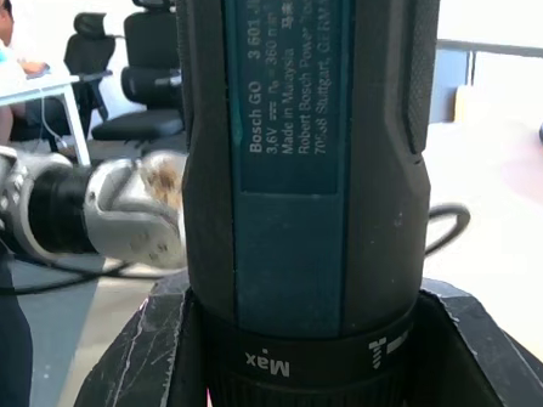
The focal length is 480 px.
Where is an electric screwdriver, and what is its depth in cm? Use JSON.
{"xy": [306, 39], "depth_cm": 5.7}
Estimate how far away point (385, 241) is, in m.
0.07
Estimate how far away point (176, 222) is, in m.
0.25
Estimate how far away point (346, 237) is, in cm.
6.4
